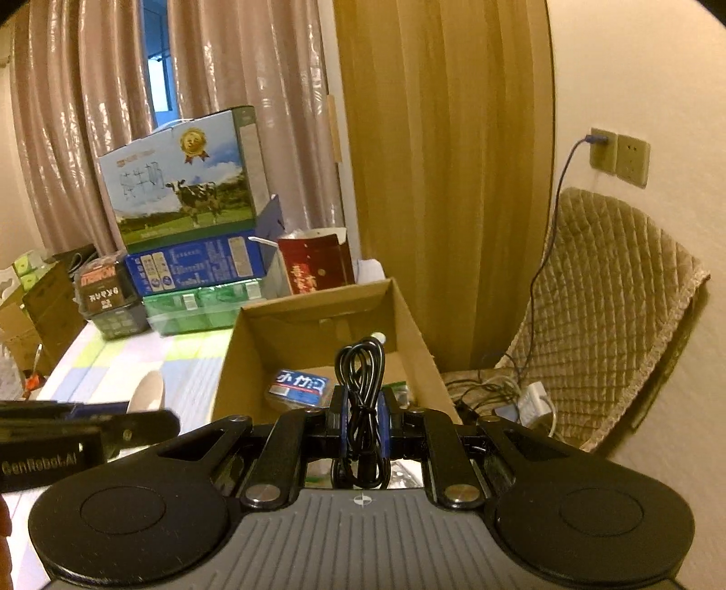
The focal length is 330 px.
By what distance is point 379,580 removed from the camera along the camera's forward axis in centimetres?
3.7

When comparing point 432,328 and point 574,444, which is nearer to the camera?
point 574,444

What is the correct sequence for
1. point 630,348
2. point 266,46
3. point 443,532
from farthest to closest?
1. point 266,46
2. point 630,348
3. point 443,532

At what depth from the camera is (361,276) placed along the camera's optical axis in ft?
2.324

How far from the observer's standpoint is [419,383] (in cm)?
37.7

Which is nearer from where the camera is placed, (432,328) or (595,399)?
(595,399)

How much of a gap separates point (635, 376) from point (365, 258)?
0.621 meters

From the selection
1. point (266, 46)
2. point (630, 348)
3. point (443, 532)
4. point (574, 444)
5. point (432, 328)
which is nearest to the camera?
point (443, 532)

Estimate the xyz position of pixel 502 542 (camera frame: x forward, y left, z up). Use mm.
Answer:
(43, -23, -37)

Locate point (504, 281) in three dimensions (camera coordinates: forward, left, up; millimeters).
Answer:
(862, -391, 87)

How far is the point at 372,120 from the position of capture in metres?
0.611

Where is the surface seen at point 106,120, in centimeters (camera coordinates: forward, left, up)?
(109.7, 122.4, 93.4)

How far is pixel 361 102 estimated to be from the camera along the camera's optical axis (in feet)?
1.932

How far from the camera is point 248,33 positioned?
1037 mm

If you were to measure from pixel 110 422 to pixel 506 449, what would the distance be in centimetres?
15.7

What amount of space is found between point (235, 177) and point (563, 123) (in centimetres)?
71.9

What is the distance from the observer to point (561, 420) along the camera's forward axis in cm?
65.2

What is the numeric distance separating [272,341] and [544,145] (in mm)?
745

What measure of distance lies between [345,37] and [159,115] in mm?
1130

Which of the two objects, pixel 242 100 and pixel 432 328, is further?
pixel 242 100

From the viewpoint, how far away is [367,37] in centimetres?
51.0

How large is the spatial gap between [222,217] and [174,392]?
294 millimetres

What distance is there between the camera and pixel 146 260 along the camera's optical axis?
53.1 cm
